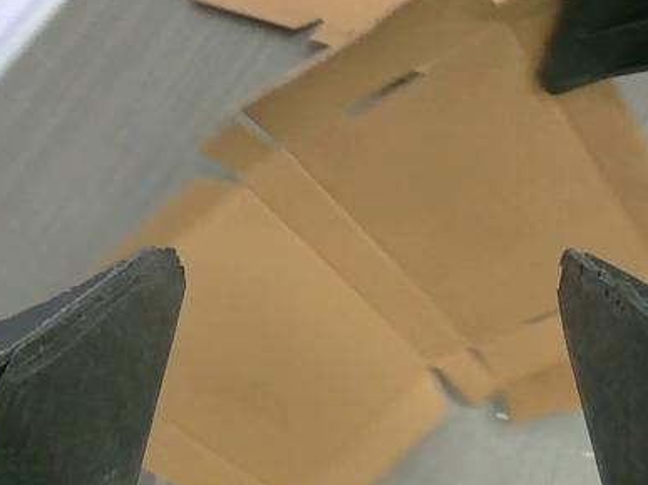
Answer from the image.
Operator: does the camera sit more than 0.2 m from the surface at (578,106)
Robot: Yes
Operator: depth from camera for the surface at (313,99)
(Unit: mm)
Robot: 304
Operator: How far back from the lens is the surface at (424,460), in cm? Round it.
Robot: 46
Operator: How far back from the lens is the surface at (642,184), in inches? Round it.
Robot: 12
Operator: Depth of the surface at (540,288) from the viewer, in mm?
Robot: 375
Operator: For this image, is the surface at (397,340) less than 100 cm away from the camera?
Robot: Yes
